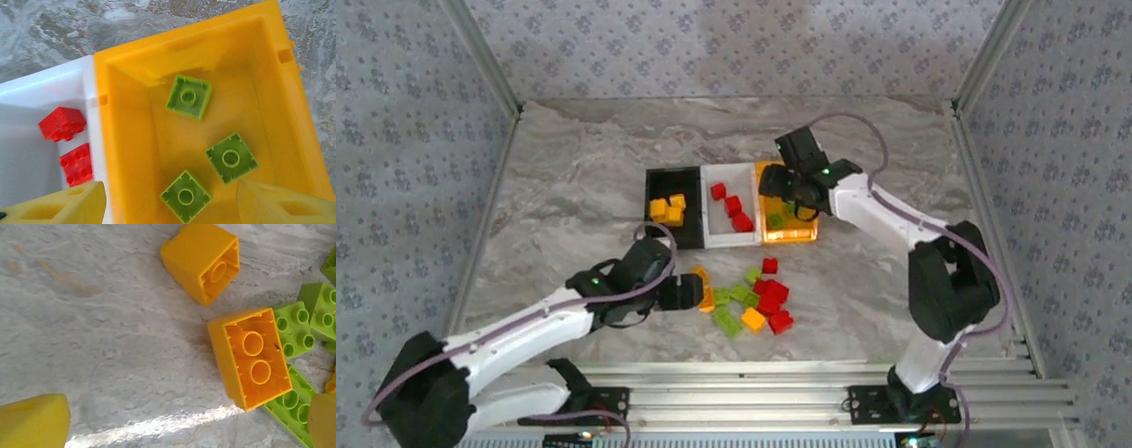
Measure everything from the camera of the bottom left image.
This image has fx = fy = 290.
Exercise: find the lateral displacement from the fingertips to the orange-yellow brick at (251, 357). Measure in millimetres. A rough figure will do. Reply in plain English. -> 34 mm to the right.
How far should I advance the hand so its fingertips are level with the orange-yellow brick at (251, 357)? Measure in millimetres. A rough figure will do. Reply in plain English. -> 61 mm from the fingertips.
